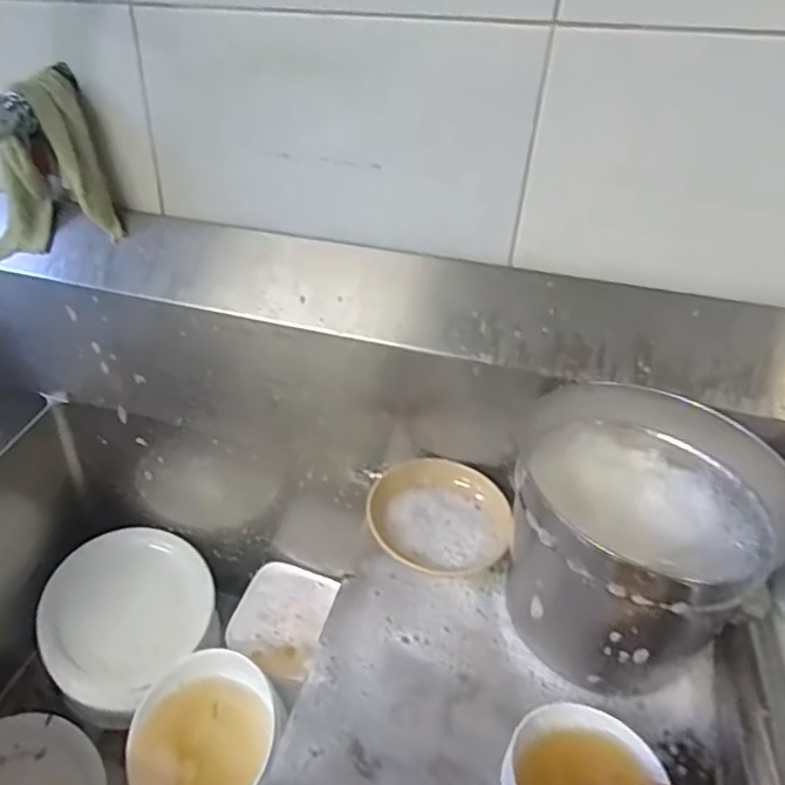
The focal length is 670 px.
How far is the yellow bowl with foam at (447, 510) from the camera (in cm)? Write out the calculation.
Opposite edges: (364, 517), (512, 517)
Actual size ≈ 15.3 cm
Size in pixels = 512 − 364 = 148 px
Distance from the camera = focal length × actual size / size in pixels = 670 × 15.3 / 148 = 69.3 cm
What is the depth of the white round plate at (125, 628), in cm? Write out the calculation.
Opposite edges: (194, 546), (61, 694)
Actual size ≈ 26.5 cm
Size in pixels = √((194 − 61)² + (694 − 546)²) = 199 px
Distance from the camera = focal length × actual size / size in pixels = 670 × 26.5 / 199 = 89.2 cm
